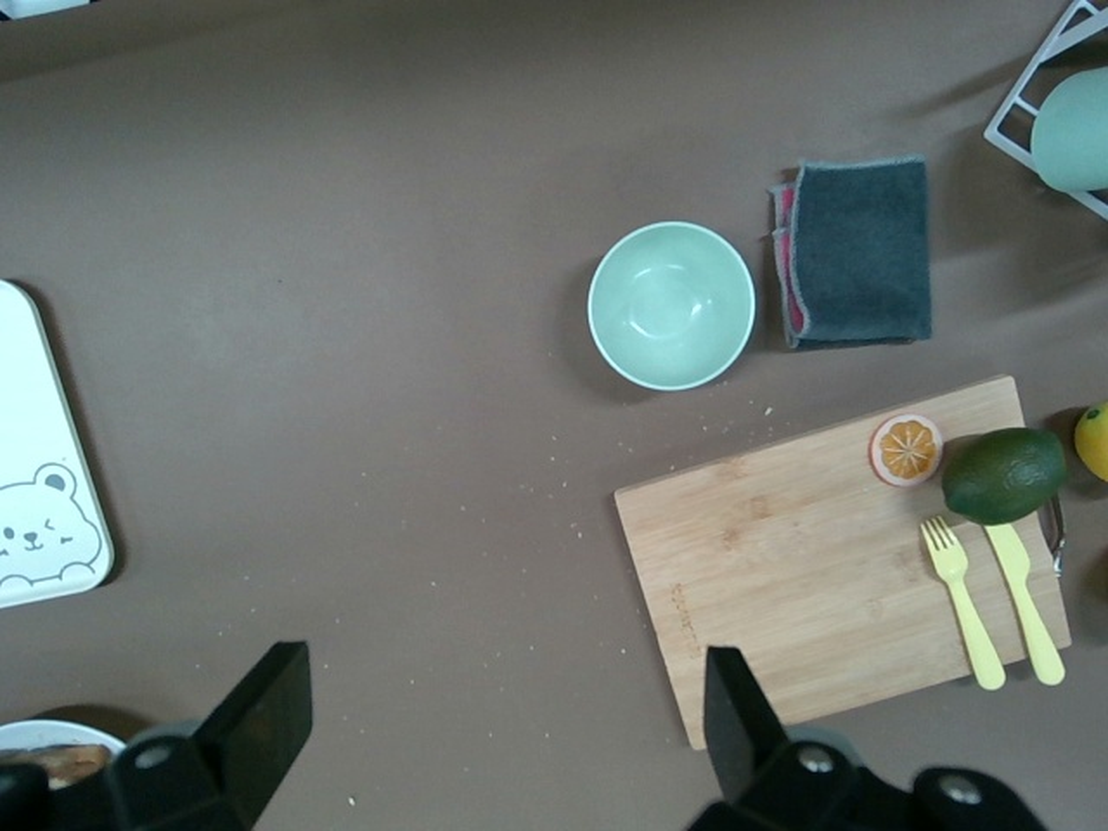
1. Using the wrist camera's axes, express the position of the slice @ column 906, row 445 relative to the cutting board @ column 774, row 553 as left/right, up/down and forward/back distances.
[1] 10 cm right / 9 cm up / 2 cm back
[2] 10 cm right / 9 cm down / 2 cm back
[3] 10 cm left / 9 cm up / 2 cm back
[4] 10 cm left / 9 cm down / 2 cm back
1
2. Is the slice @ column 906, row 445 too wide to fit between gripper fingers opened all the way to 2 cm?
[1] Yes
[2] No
1
